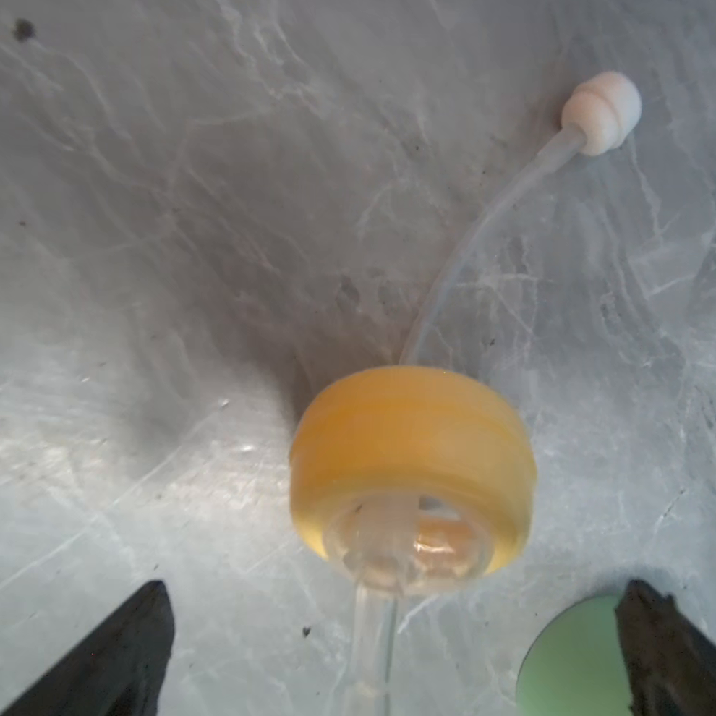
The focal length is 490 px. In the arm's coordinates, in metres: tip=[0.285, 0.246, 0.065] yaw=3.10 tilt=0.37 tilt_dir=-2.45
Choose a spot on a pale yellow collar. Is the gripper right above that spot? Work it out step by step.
Pale yellow collar: pixel (410, 449)
Where the gripper would land: (348, 474)
Offset right in the picture ≈ 0.006 m
Offset up in the picture ≈ 0.026 m
Picture right, in the arm's axes = (cos(yaw), sin(yaw)) = (cos(3.10), sin(3.10)) = (-0.999, 0.042)
Picture up, in the arm's axes = (-sin(yaw), cos(yaw)) = (-0.042, -0.999)
Move = offset right × picture right + offset up × picture up = 0.006 × (-0.999, 0.042) + 0.026 × (-0.042, -0.999) = (-0.007, -0.026) m
Target = tip + move = (0.285, 0.246) + (-0.007, -0.026) = (0.278, 0.220) m
Distance to move = √((-0.007)² + (-0.026)²) = 0.027 m
Lined up (within 0.02 m)? 0.027 ≥ 0.02, so no
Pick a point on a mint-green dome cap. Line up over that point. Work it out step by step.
Mint-green dome cap: pixel (572, 680)
Where the gripper would land: (348, 474)
Offset right in the picture ≈ 0.076 m
Offset up in the picture ≈ -0.078 m
Picture right, in the arm's axes = (cos(yaw), sin(yaw)) = (cos(3.10), sin(3.10)) = (-0.999, 0.042)
Picture up, in the arm's axes = (-sin(yaw), cos(yaw)) = (-0.042, -0.999)
Move = offset right × picture right + offset up × picture up = 0.076 × (-0.999, 0.042) + (-0.078) × (-0.042, -0.999) = (-0.073, 0.081) m
Target = tip + move = (0.285, 0.246) + (-0.073, 0.081) = (0.212, 0.327) m
Distance to move = √((-0.073)² + 0.081²) = 0.109 m
Lined up to begin with (within 0.02 m)? 0.109 ≥ 0.02, so no
